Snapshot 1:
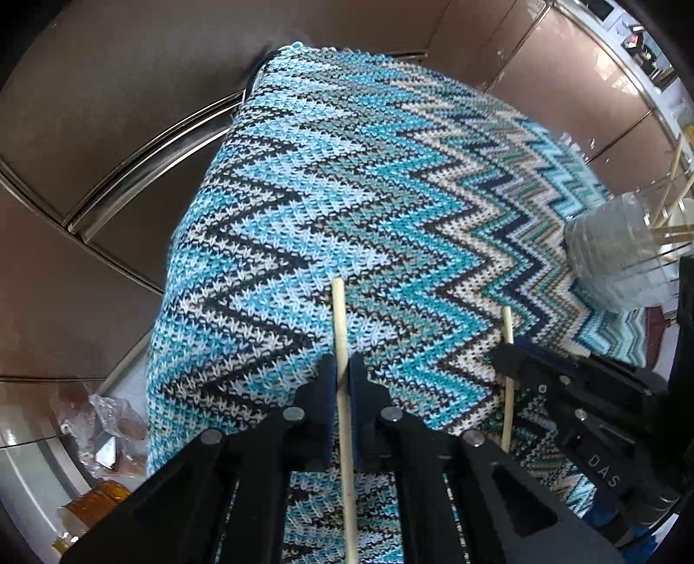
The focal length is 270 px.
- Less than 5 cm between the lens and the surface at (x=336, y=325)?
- No
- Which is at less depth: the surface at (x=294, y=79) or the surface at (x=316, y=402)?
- The surface at (x=316, y=402)
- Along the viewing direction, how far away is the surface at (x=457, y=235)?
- ~15.2 cm
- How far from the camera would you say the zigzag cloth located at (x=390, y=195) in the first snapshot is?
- ~14.9 cm
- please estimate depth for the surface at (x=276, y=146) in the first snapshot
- ~14.4 cm
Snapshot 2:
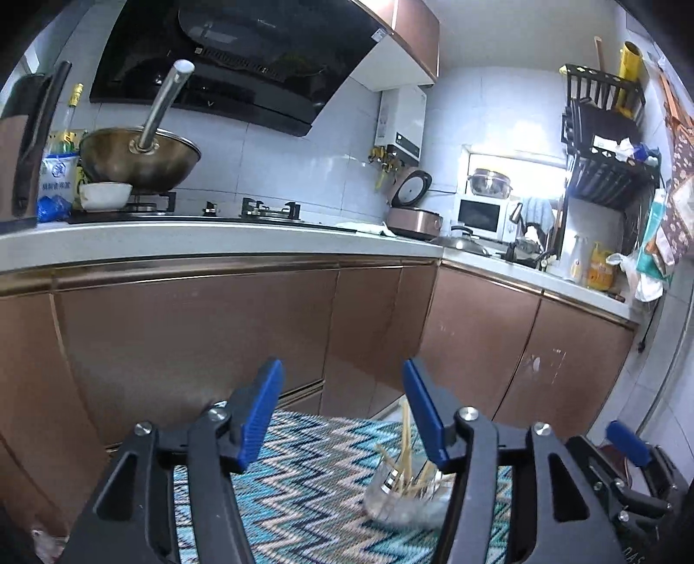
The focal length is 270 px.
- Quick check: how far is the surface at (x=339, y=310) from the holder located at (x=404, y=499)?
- ~46.7 cm
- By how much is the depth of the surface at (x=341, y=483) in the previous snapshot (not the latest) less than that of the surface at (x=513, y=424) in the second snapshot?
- 73.7 cm
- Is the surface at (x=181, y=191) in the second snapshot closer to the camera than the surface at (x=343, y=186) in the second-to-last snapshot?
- No
